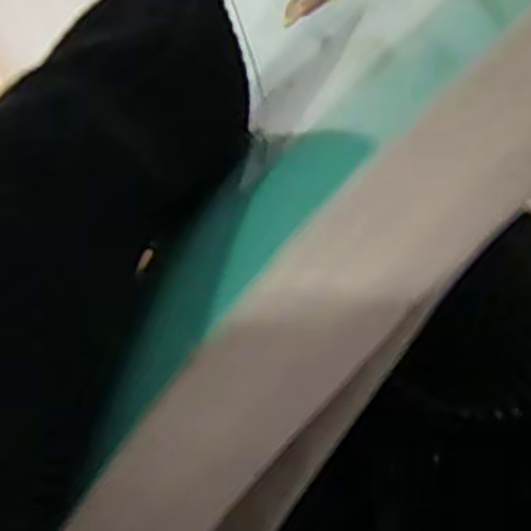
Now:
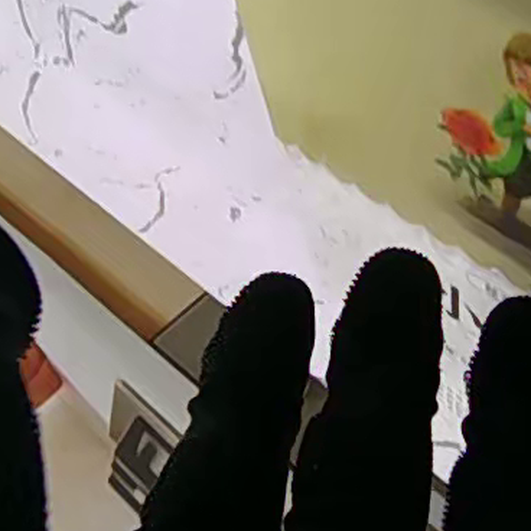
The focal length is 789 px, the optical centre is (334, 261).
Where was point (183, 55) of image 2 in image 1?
out of view
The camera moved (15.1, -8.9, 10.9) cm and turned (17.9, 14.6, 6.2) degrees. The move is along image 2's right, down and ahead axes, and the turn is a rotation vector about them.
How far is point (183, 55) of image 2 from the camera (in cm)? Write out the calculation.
In image 1: out of view, so can't triangulate
Depth ≈ 21.7 cm
